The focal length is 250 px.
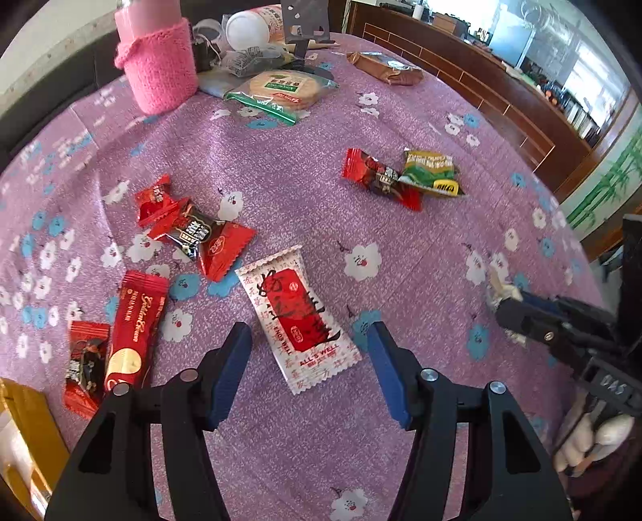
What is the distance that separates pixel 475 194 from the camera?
0.592ft

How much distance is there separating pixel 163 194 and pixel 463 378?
226 millimetres

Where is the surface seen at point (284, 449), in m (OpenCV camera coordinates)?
(-0.013, 0.096, 0.100)

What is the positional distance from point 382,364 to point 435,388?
2.7 cm

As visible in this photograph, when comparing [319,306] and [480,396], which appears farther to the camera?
[319,306]

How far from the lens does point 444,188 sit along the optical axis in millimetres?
151

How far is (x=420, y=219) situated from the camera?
167 millimetres

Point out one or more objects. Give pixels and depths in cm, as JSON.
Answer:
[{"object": "scattered red wrappers", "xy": [192, 232], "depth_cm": 13.2}]

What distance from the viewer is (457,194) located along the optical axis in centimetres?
15.0

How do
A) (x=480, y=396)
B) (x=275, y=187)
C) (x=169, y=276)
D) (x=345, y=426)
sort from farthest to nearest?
(x=275, y=187) > (x=169, y=276) > (x=345, y=426) > (x=480, y=396)

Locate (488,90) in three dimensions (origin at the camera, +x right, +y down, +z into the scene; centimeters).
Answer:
(59.5, -57.2, 50.0)

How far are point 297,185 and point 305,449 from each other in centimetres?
16.4

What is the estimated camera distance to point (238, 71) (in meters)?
0.213

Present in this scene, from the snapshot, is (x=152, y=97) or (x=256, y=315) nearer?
(x=256, y=315)

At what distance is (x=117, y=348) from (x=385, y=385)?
5.30 inches

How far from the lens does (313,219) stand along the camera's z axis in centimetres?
15.6

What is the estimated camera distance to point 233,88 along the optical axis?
211 mm

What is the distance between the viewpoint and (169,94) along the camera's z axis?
18.6cm
